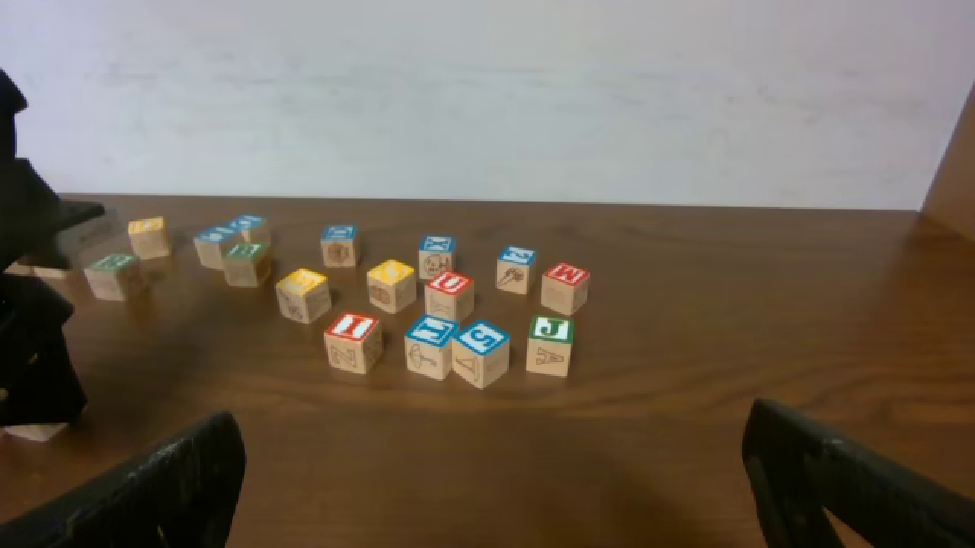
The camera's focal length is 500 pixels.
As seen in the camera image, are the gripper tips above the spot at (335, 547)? yes
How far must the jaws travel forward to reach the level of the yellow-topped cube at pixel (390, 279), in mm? 289mm
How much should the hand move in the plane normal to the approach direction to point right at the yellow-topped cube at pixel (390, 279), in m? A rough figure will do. 0.08m to the left; 0.10m down
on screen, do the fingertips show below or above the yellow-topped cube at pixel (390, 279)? below
